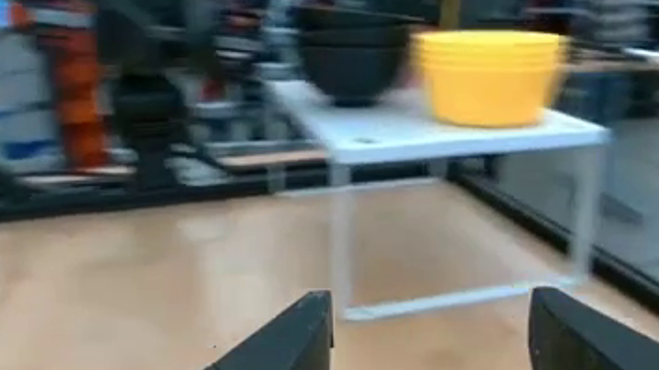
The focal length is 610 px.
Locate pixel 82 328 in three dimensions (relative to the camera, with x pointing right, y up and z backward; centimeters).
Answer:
(-18.5, -10.8, -46.3)

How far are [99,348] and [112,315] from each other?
0.151ft

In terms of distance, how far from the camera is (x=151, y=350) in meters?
0.432

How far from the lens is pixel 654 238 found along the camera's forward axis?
2.614 m

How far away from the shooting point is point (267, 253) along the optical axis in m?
0.585

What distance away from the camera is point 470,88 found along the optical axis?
46.3 centimetres

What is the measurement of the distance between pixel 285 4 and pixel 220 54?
186.3 centimetres

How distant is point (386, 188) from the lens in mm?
764

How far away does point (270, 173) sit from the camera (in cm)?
76.6

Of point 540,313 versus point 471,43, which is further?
point 471,43

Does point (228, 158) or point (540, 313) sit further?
point (228, 158)

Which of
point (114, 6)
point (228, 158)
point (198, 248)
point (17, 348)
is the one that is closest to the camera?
point (17, 348)

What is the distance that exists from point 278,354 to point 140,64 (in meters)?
0.463

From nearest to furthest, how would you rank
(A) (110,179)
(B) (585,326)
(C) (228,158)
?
(B) (585,326)
(A) (110,179)
(C) (228,158)

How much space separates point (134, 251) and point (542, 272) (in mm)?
385

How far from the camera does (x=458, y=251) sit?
0.578 metres

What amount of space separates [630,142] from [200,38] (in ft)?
13.527

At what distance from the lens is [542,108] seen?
0.481 m

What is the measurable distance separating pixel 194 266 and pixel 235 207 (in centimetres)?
15.3

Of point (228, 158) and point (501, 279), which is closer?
point (501, 279)

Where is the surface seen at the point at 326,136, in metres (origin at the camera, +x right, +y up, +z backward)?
(-0.001, 0.035, -0.450)

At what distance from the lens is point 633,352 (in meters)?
0.075

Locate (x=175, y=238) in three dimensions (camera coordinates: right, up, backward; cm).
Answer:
(-15.5, -5.5, -62.6)
